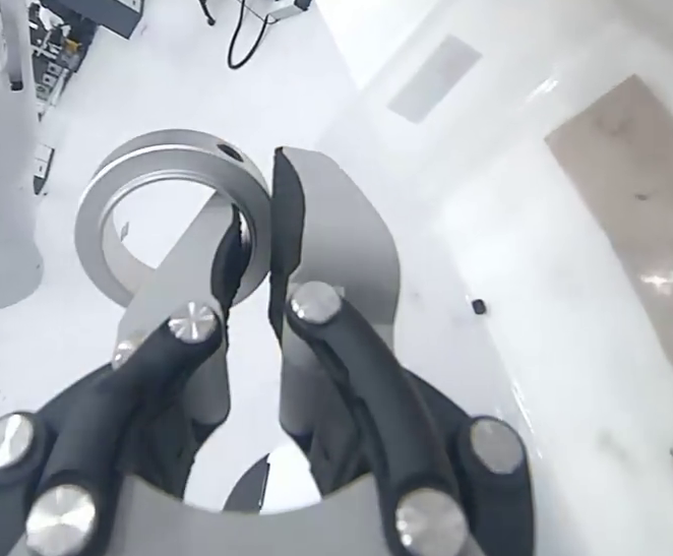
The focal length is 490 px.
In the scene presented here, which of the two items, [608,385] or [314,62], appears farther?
[314,62]

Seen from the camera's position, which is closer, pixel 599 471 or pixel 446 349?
pixel 599 471

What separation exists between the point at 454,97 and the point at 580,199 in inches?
3.82

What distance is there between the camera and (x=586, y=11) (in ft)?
0.95

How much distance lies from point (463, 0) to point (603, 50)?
9.6 centimetres

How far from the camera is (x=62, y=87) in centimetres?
480.9

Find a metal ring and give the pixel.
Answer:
(158, 150)

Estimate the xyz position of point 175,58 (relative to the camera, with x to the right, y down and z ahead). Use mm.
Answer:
(-1123, -1556, 3178)

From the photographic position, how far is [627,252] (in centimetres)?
27.0

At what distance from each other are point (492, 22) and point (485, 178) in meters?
0.10

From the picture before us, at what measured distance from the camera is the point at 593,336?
10.84 inches

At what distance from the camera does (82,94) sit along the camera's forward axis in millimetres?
4702

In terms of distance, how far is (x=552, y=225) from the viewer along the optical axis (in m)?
0.30

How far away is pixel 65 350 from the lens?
2858 millimetres

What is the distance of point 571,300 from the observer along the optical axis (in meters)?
0.29

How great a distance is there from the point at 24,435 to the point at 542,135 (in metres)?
0.33

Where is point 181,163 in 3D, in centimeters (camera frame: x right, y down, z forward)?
(-3.9, -2.9, 11.8)

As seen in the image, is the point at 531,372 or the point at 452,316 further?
the point at 452,316
